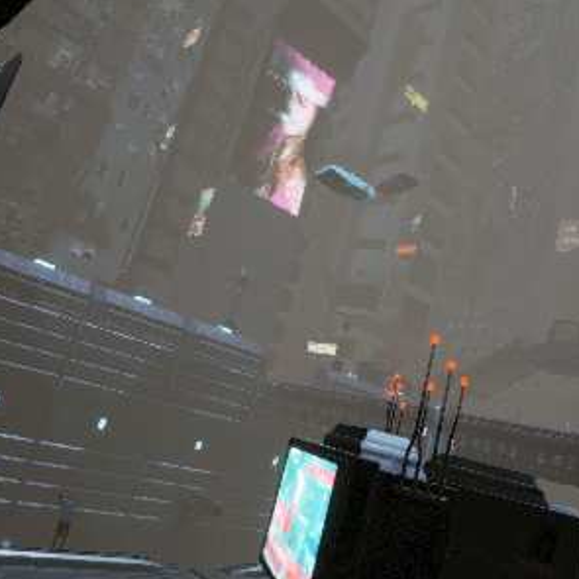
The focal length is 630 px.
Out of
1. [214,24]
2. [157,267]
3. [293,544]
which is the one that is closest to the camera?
[293,544]

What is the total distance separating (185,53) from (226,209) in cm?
1308

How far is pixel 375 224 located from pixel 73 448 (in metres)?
52.2

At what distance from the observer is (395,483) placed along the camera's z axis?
580 centimetres

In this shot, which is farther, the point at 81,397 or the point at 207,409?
the point at 207,409

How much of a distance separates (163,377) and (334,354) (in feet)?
134

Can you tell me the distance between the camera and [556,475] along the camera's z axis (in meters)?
26.7

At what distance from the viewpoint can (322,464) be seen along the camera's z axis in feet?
21.1

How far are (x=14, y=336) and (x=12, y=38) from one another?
21.1 meters

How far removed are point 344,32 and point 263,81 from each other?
688 inches

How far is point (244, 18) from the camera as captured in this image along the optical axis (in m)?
56.9

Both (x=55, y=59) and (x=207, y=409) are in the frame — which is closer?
(x=207, y=409)

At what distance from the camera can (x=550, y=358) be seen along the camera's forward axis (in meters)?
53.9

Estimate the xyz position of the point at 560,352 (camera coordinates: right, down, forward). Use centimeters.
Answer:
(2358, 537, 5338)

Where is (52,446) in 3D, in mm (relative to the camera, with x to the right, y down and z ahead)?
(-11551, 7597, 32392)

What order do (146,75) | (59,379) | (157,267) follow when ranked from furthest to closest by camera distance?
(157,267) → (146,75) → (59,379)

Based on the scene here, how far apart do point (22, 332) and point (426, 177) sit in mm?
57919

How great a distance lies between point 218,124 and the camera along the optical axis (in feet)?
180

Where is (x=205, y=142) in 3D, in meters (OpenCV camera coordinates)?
(-7.15, -12.77, 53.97)

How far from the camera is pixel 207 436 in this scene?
3821cm

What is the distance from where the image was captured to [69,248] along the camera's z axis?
45432 millimetres

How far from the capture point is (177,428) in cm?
3699
